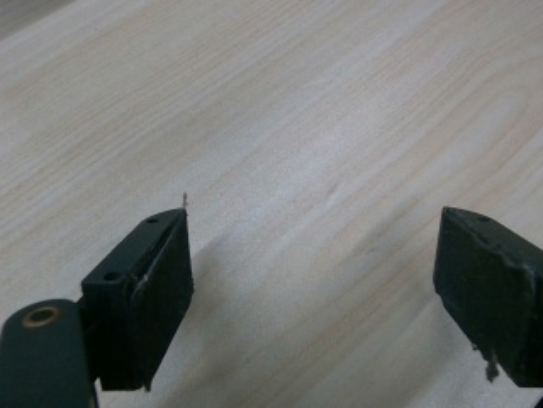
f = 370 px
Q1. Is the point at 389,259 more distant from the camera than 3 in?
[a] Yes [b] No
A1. [a] Yes

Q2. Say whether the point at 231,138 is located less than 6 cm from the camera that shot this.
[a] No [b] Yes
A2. [a] No

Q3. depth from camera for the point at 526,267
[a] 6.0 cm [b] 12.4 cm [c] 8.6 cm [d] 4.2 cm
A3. [a] 6.0 cm

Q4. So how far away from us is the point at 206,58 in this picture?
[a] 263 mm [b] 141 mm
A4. [b] 141 mm

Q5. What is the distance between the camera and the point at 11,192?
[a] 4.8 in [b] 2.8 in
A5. [a] 4.8 in

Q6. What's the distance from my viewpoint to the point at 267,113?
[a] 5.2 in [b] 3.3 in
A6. [a] 5.2 in

